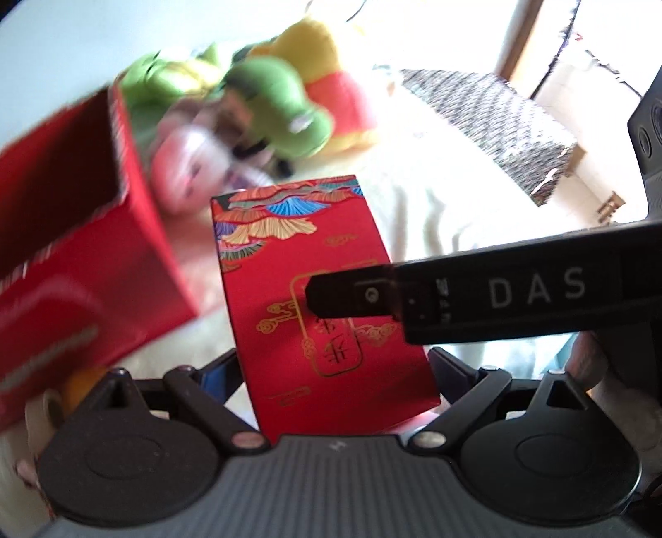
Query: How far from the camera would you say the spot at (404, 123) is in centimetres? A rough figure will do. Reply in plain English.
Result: The spot at (404, 123) has a depth from the camera of 42 centimeters.
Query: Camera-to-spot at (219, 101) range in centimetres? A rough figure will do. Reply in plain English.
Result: The scene depth at the spot at (219, 101) is 26 centimeters.
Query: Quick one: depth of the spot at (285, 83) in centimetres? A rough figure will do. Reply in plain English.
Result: From the lens, the spot at (285, 83) is about 26 centimeters away.
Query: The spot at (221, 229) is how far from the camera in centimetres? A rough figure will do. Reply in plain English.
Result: The distance between the lens and the spot at (221, 229) is 13 centimeters.
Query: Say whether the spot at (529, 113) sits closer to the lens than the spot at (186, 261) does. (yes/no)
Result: no
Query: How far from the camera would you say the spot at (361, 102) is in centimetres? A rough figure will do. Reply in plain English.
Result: In camera coordinates, the spot at (361, 102) has a depth of 30 centimeters.
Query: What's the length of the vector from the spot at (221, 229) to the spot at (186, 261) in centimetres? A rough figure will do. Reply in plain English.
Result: Taking depth into account, the spot at (221, 229) and the spot at (186, 261) are 16 centimeters apart.
